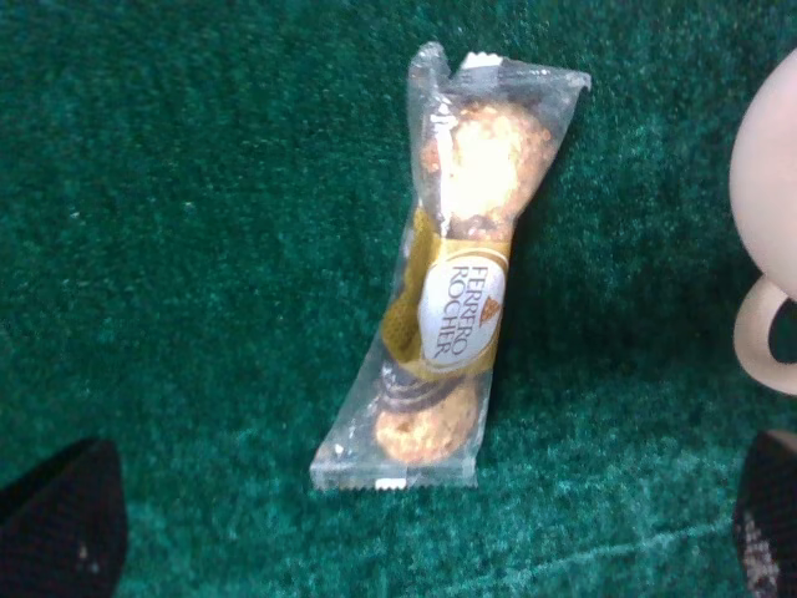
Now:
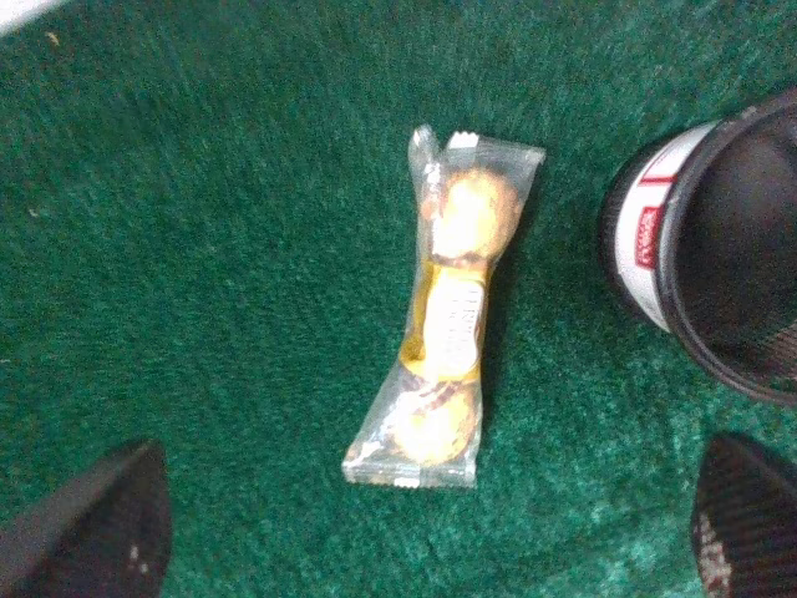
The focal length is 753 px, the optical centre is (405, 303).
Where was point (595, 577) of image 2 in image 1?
out of view
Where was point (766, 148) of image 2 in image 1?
out of view
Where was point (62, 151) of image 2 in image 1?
out of view
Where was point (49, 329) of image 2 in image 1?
out of view
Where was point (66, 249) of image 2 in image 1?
out of view
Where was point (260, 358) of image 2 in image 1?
out of view
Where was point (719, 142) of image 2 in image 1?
out of view
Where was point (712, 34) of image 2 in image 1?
out of view
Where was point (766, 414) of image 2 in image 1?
out of view
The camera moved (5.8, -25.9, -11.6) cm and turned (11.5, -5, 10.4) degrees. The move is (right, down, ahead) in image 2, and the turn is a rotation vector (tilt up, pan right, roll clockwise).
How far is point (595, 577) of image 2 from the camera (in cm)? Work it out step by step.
Match in image 1: out of view, so can't triangulate
Estimated depth: about 33.2 cm
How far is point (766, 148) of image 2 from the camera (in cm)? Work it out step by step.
Match in image 1: out of view, so can't triangulate
Estimated depth: about 29.9 cm
